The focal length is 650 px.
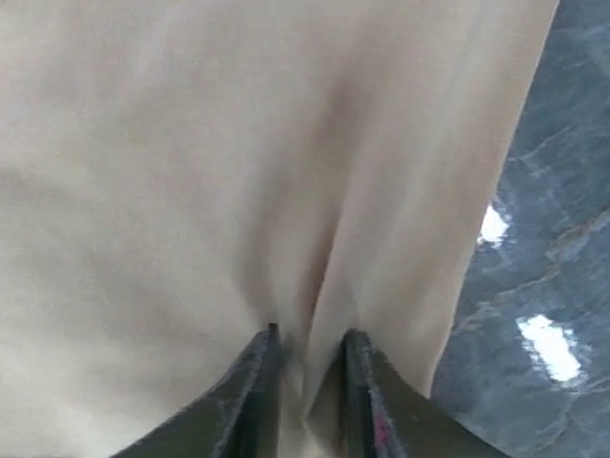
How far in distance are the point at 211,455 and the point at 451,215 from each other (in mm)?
84

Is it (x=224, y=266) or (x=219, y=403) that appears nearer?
(x=219, y=403)

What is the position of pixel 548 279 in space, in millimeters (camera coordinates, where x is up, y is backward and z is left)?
(-12, -147, -56)

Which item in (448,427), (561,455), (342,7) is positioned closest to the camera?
(448,427)

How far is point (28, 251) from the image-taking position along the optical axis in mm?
144

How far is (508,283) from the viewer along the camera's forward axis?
147mm

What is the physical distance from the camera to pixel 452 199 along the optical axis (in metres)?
0.141

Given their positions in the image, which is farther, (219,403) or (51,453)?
(51,453)

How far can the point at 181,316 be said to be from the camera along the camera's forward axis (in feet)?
0.480

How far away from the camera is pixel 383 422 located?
0.091 metres

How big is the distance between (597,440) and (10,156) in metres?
0.152

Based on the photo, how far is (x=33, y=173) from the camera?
0.141m

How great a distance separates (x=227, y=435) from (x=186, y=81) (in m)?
0.080

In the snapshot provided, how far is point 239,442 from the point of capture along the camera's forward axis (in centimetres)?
9.2

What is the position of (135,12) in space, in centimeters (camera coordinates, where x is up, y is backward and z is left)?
(4.5, -13.6, 3.5)

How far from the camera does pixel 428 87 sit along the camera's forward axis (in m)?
0.136

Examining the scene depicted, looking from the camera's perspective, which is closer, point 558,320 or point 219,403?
point 219,403

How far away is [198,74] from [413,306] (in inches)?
2.74

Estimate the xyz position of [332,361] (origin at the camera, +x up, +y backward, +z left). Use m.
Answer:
(-0.031, -0.146, -0.006)

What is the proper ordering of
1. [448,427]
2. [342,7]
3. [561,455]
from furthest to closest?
[561,455]
[342,7]
[448,427]

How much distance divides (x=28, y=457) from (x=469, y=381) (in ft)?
0.354

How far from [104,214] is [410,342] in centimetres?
7.5

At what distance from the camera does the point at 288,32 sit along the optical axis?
13.5 centimetres
